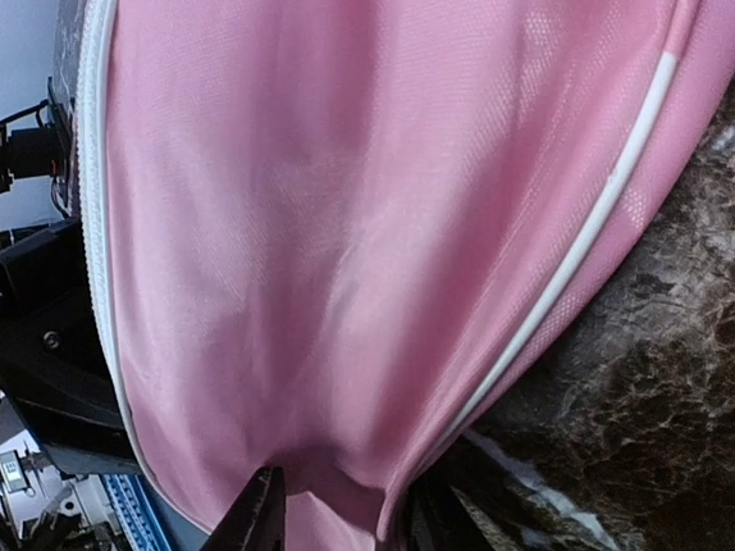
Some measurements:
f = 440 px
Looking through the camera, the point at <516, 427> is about 0.085 metres away.
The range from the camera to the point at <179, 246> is 0.083 metres.
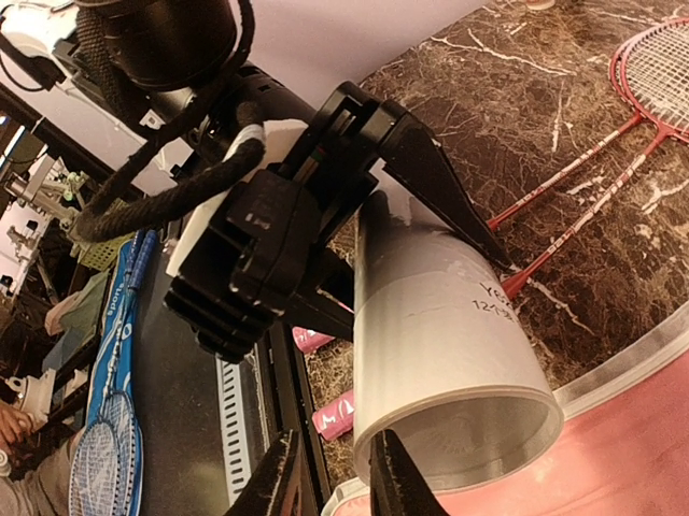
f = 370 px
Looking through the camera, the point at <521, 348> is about 0.098 metres away.
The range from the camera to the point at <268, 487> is 0.064 metres.
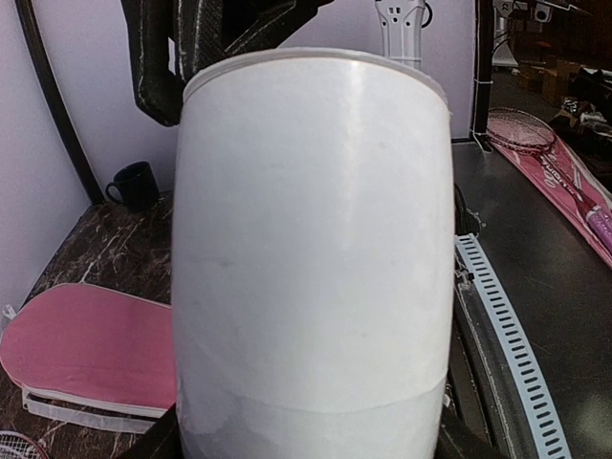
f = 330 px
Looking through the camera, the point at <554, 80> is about 2.284 metres away.
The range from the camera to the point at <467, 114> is 0.682 metres.
